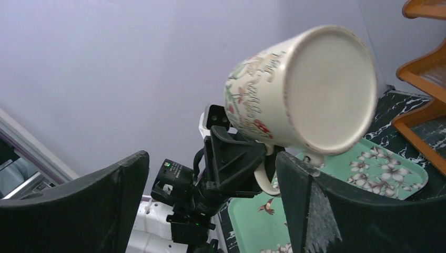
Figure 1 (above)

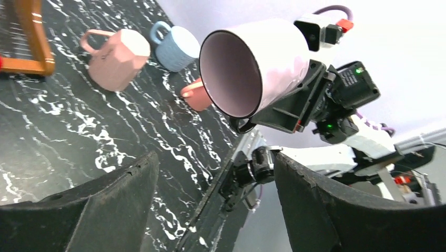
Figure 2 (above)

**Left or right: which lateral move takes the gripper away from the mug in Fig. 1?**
left

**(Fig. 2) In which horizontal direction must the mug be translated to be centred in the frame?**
right

